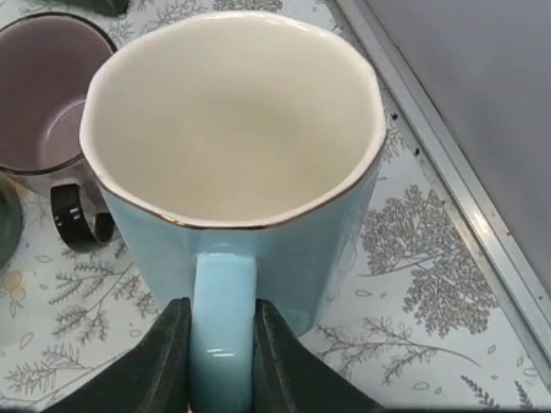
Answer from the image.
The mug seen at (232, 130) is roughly 71 millimeters across.
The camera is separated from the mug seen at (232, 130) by 177 millimeters.
